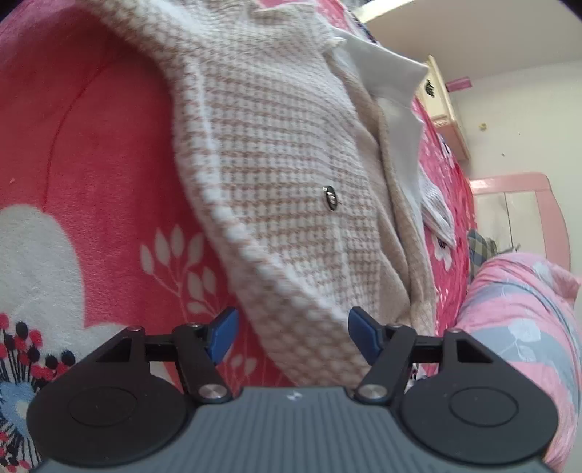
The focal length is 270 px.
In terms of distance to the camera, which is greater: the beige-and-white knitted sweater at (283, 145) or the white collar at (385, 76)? white collar
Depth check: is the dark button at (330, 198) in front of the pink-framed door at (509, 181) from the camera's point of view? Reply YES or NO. YES
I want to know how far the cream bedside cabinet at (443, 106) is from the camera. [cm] 110.6
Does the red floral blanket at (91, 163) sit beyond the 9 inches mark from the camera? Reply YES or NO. NO
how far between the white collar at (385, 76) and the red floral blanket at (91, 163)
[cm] 50.2
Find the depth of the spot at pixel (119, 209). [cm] 15.3
